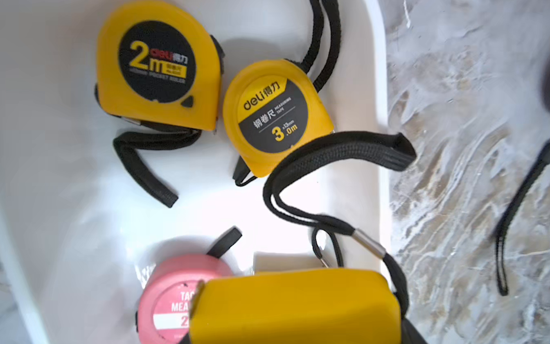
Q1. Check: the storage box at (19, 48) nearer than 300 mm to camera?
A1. yes

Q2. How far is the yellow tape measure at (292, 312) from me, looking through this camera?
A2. It's 71 mm away.

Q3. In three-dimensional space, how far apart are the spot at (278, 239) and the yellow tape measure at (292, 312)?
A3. I'd say 126 mm.

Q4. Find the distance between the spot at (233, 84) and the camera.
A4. About 148 mm.

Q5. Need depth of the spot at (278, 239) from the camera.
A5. I'd say 196 mm.

